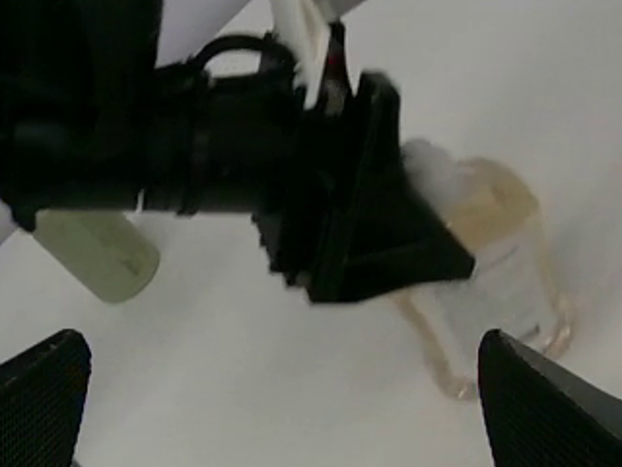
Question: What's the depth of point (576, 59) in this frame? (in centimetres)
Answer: About 61.8 cm

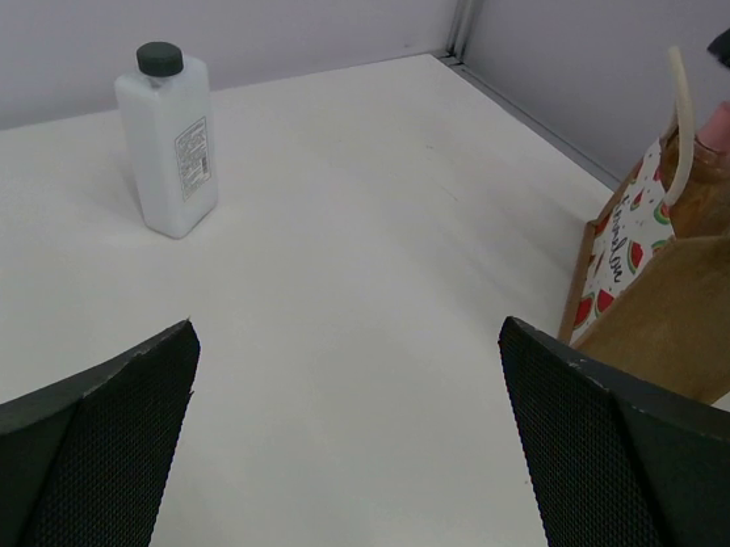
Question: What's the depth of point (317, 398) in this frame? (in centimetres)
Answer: About 42.0 cm

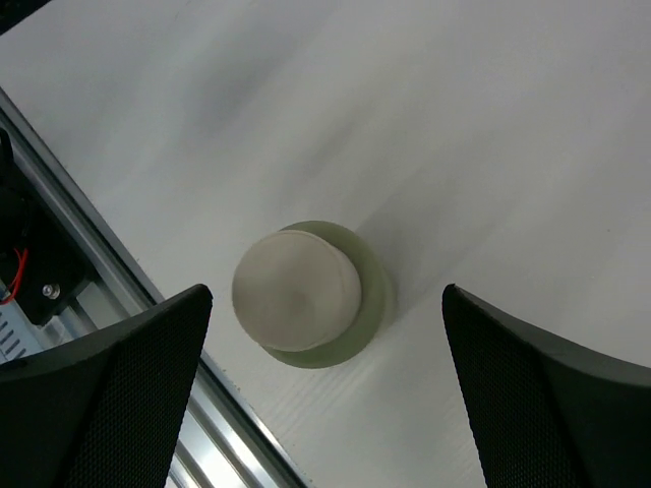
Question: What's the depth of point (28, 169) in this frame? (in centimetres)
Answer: About 37.9 cm

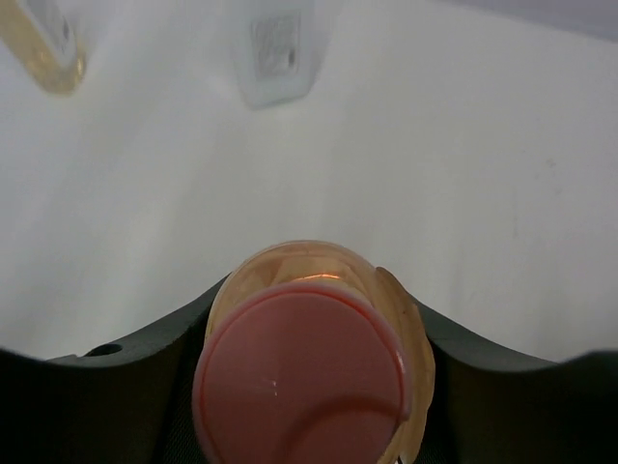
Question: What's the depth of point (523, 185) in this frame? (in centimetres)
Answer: About 41.5 cm

